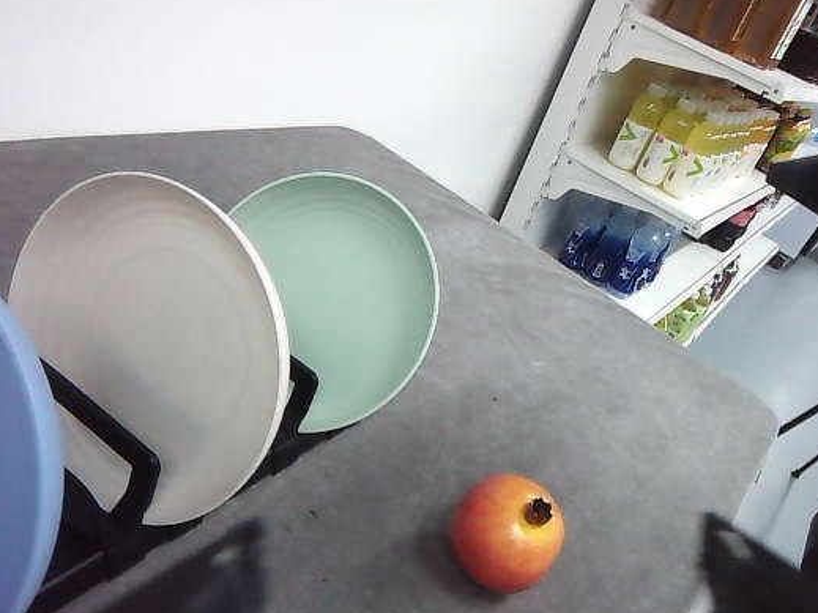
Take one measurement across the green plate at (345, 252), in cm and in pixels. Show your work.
Physical span ≈ 18.7 cm
Edge pixels: (312, 174), (386, 402)
Span in pixels = sqrt((386 - 312)^2 + (402 - 174)^2) = 240 px
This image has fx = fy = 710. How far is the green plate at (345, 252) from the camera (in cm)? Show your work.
Depth = focal length * physical span / span in pixels = 710 * 18.7 / 240 = 55.3 cm
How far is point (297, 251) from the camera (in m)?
0.577
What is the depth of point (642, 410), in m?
0.804
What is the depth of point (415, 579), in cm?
49.7
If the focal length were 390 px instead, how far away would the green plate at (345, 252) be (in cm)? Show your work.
Depth = focal length * physical span / span in pixels = 390 * 18.7 / 240 = 30.4 cm
